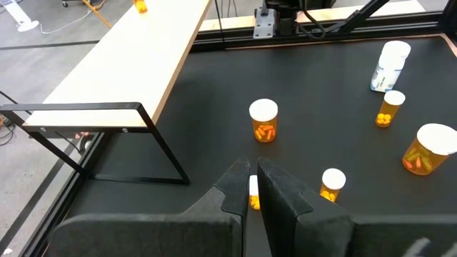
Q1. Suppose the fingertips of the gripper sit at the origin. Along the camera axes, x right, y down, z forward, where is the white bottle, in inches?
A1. 10.8, -6.2, 11.1

